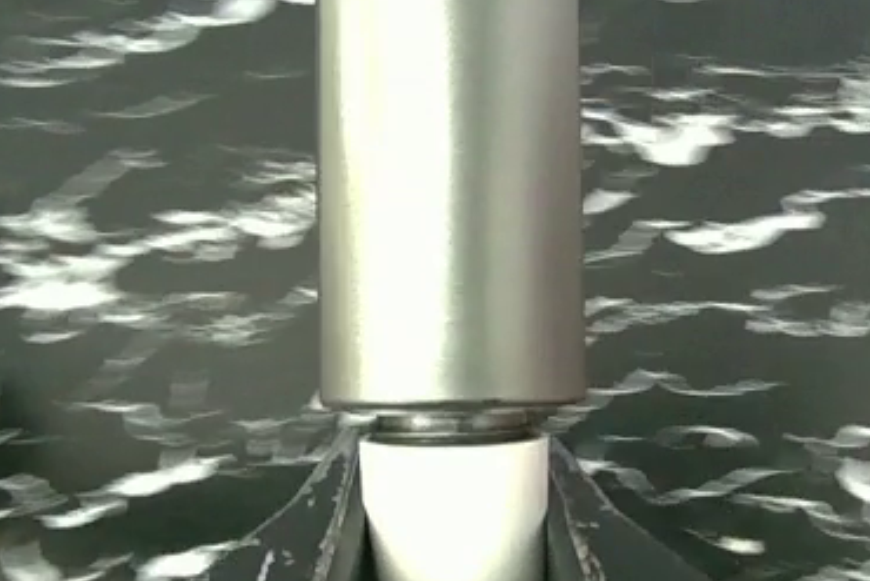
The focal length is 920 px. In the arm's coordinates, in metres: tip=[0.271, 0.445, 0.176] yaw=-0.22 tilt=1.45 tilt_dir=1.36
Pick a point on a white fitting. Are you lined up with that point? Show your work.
White fitting: pixel (454, 513)
Going straight down, the gripper lands at: (461, 449)
Error right in the picture ≈ 0.001 m
Error up in the picture ≈ -0.025 m
Picture right, in the arm's axes = (cos(yaw), sin(yaw)) = (cos(-0.22), sin(-0.22)) = (0.976, -0.218)
Picture up, in the arm's axes = (-sin(yaw), cos(yaw)) = (0.218, 0.976)
Move = error right × picture right + error up × picture up = 0.001 × (0.976, -0.218) + (-0.025) × (0.218, 0.976) = (-0.004, -0.025) m
Goal = tip + move = (0.271, 0.445) + (-0.004, -0.025) = (0.267, 0.420) m
Length of the move = √((-0.004)² + (-0.025)²) = 0.025 m
Lined up (within 0.02 m)? 0.025 ≥ 0.02, so no
